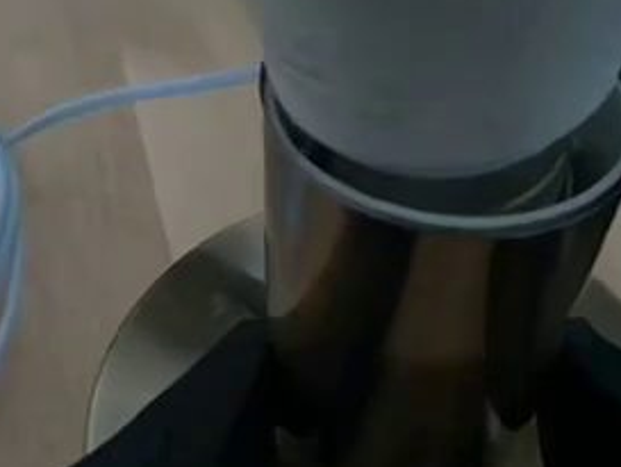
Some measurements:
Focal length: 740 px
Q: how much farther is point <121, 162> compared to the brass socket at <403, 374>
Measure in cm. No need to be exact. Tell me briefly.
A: Just about 21 cm.
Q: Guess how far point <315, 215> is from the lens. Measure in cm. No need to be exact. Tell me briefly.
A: Estimated at 7 cm.
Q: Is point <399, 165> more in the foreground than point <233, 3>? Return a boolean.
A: true
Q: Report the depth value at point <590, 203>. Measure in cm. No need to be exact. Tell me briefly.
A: 7 cm, roughly.
